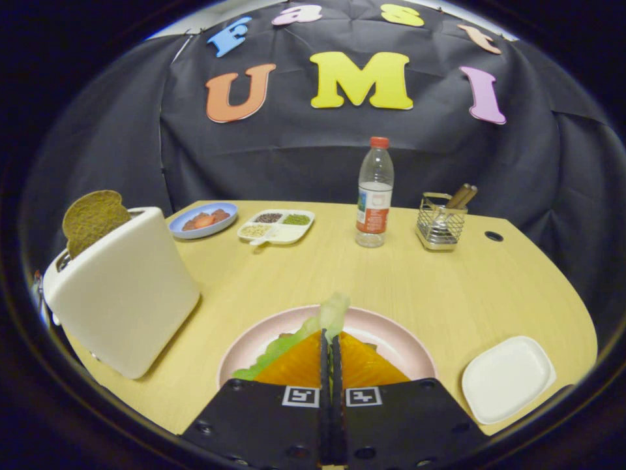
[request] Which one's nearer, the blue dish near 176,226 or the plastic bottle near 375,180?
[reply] The plastic bottle
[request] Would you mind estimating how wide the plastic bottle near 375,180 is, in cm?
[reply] 5.9 cm
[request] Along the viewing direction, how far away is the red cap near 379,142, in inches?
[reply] 12.6 in
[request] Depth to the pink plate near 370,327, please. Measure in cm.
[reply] 21.8 cm
